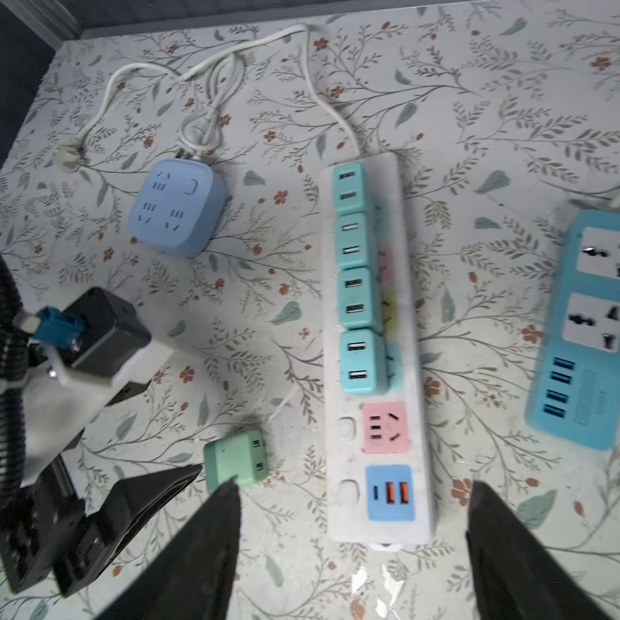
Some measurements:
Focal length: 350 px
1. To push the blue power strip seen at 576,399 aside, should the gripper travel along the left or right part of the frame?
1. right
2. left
1.
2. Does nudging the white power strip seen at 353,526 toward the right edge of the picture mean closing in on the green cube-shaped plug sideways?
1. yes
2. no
2.
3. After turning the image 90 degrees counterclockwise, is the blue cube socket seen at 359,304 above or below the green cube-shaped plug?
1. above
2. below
1.
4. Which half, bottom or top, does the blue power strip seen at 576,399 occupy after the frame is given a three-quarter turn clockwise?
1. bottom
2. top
2.
